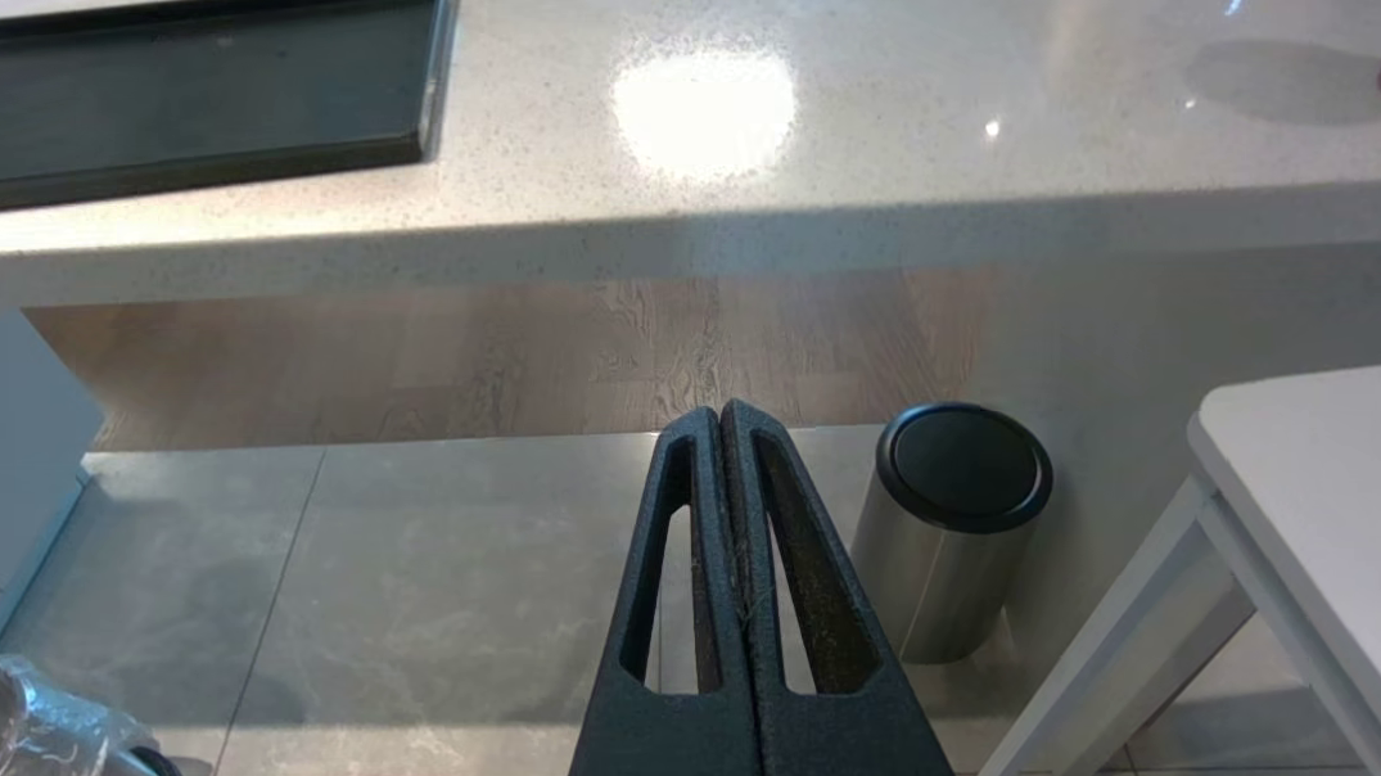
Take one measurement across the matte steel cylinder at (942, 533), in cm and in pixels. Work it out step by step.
True size ≈ 19.3 cm
Endpoints: (865, 499), (1018, 566)
Size in pixels = √((1018 - 865)² + (566 - 499)²) = 167 px
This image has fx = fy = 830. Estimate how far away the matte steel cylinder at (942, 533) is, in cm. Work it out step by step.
Distance = focal length · true size / size in pixels = 830 · 19.3 / 167 = 95.9 cm
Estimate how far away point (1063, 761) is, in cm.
99.4
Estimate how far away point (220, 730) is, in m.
1.12
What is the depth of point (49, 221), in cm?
44.6
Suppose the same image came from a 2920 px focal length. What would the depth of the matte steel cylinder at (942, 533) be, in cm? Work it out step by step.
Distance = focal length · true size / size in pixels = 2920 · 19.3 / 167 = 337.5 cm
